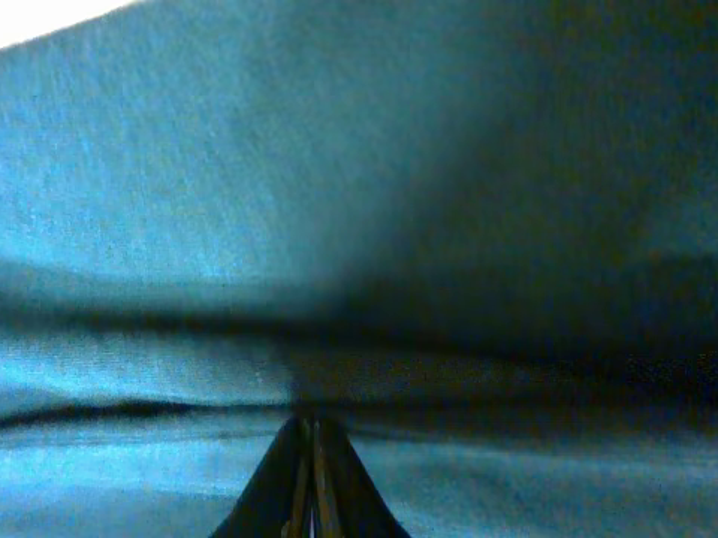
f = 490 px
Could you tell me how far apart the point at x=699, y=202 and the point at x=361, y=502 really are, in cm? Best guess: 7.4 cm.
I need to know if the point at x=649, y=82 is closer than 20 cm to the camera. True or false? true
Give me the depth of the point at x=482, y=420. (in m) Its depth is about 0.110 m.
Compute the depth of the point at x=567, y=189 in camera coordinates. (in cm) 9.0 cm.
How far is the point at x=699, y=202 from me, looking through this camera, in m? Estimated at 0.087 m.
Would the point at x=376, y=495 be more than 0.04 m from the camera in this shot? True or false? true
